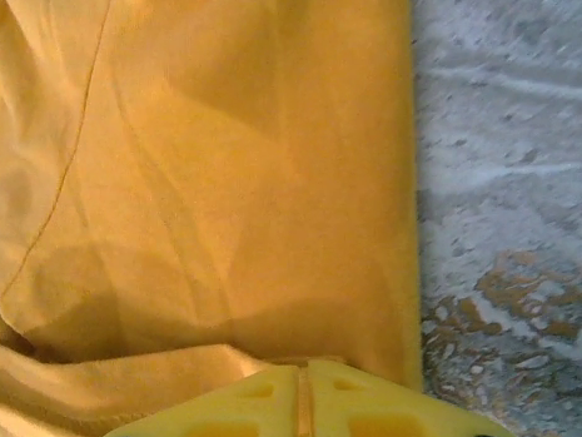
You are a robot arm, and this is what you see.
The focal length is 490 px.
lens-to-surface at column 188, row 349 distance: 0.13 meters
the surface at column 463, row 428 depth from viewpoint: 0.07 meters
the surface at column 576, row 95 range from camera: 0.09 meters
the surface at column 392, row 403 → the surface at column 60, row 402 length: 0.11 meters
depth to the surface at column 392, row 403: 0.07 meters
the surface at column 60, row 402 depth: 0.14 meters
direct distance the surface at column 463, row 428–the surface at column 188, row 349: 0.08 meters
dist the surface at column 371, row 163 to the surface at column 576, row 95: 0.04 meters
